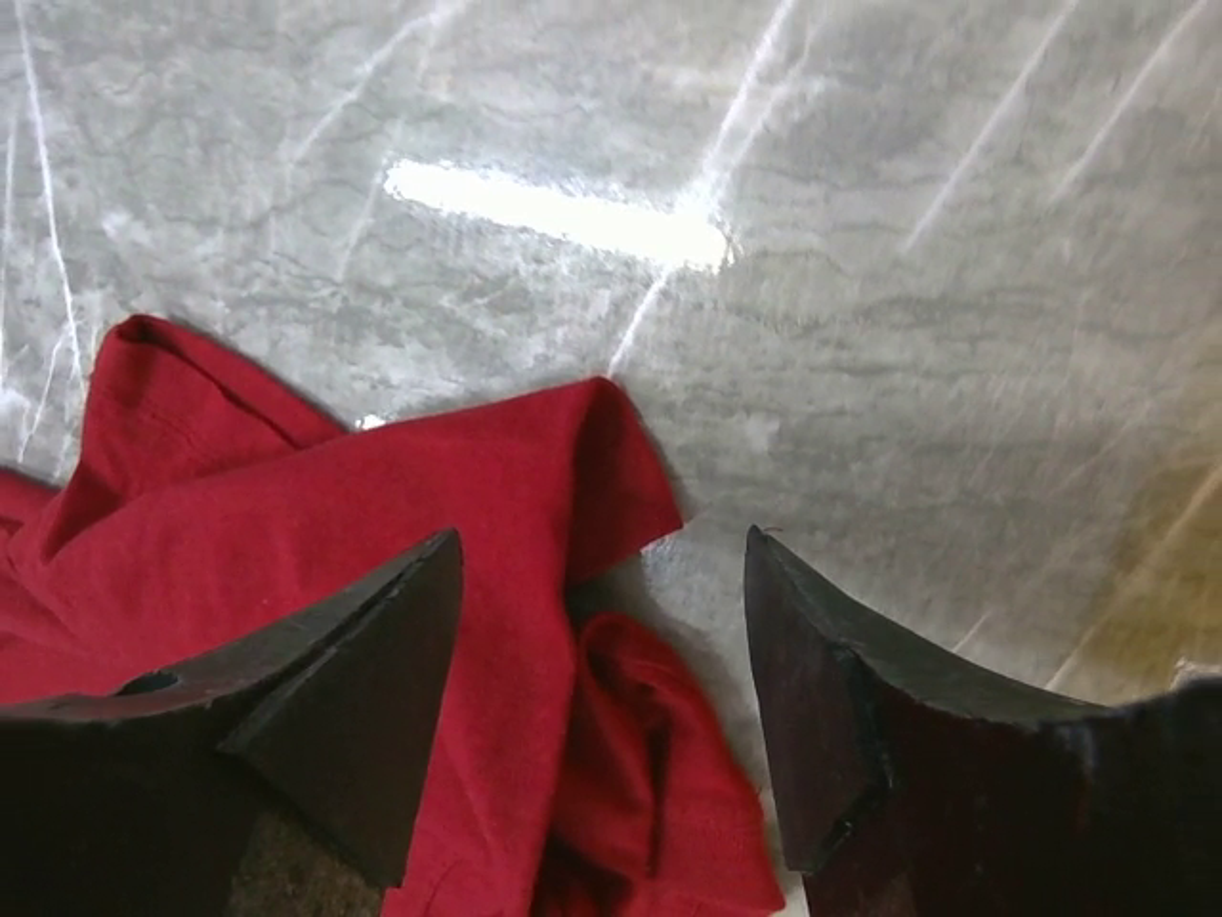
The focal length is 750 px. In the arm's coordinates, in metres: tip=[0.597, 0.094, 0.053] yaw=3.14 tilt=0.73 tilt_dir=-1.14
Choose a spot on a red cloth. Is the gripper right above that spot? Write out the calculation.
Red cloth: pixel (218, 505)
Going straight down, the gripper lands at: (641, 512)
Offset right in the picture ~ -0.112 m
Offset up in the picture ~ -0.005 m
Picture right, in the arm's axes = (cos(yaw), sin(yaw)) = (cos(3.14), sin(3.14)) = (-1.000, 0.002)
Picture up, in the arm's axes = (-sin(yaw), cos(yaw)) = (-0.002, -1.000)
Move = offset right * picture right + offset up * picture up = -0.112 * (-1.000, 0.002) + (-0.005) * (-0.002, -1.000) = (0.112, 0.005) m
Goal = tip + move = (0.597, 0.094) + (0.112, 0.005) = (0.709, 0.099) m
Distance to move = sqrt(0.112**2 + 0.005**2) = 0.112 m
Lined up (within 0.02 m)? 0.112 >= 0.02, so no
